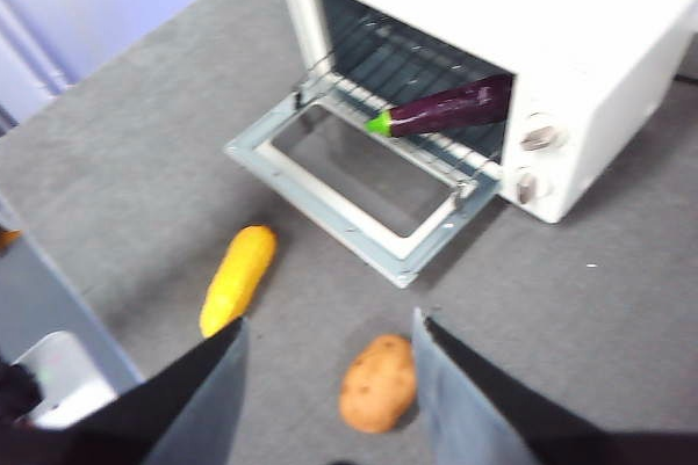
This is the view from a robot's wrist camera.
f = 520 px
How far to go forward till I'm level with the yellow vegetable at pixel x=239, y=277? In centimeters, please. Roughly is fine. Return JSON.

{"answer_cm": 38}

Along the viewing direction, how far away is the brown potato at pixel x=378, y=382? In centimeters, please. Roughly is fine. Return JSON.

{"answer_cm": 46}

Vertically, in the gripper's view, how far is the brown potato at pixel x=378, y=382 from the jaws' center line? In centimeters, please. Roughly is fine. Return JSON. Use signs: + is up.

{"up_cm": -22}

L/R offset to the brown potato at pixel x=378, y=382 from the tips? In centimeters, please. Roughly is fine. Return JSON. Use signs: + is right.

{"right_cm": 4}

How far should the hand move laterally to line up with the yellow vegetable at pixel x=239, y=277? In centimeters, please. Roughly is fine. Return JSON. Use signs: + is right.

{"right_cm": -10}

